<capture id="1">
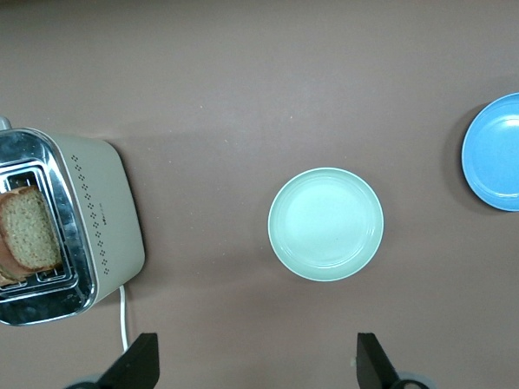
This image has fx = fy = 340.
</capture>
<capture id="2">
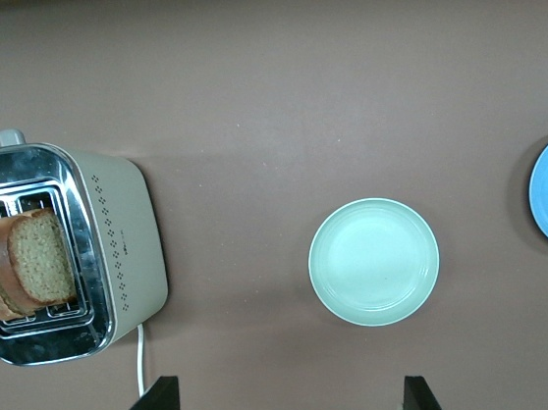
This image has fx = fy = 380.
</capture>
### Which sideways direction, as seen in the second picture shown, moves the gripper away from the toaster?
Right.

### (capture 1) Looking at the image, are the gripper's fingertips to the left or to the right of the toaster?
Right.

